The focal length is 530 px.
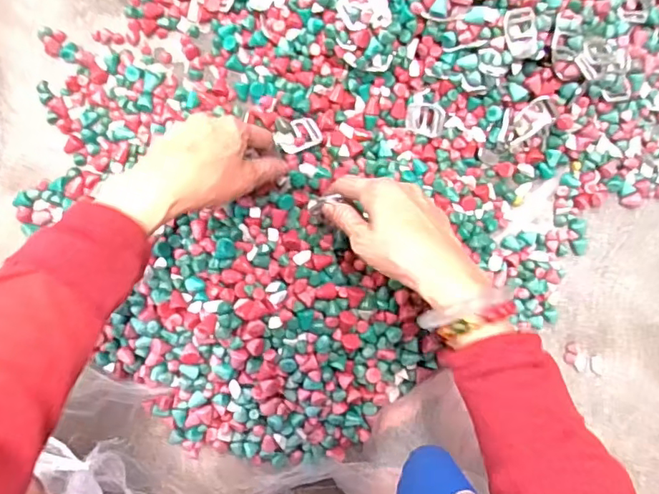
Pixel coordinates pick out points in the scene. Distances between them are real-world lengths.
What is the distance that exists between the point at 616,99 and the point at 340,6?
0.260 meters

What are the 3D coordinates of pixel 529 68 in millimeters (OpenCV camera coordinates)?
(175, -156, 463)

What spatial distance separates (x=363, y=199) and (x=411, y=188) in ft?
0.119

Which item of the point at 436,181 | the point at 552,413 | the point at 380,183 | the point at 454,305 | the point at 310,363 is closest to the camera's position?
the point at 552,413

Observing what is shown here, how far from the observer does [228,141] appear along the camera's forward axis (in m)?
0.370

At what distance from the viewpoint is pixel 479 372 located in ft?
1.051

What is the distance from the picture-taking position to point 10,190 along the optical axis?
1.595 feet

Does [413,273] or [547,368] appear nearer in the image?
[547,368]

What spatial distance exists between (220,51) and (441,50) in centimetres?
19.9

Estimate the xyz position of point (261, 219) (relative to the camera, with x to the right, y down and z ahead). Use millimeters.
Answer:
(-57, -24, 449)

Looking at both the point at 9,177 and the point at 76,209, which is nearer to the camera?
the point at 76,209

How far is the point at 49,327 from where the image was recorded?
0.278 metres

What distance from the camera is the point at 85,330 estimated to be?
29.5 cm

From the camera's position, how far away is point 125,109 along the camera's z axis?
1.585 ft

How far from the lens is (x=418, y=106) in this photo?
48.0 cm

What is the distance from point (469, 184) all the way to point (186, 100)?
0.901 feet

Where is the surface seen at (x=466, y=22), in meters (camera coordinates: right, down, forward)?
(0.113, -0.184, 0.434)

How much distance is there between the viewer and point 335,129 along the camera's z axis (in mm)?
491

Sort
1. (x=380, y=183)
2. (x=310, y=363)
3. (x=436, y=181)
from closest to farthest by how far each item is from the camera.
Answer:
(x=380, y=183)
(x=310, y=363)
(x=436, y=181)

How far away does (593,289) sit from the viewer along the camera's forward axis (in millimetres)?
511

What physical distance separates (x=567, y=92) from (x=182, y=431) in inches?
17.95

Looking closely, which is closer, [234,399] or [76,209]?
[76,209]

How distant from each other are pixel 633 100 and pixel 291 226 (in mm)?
334
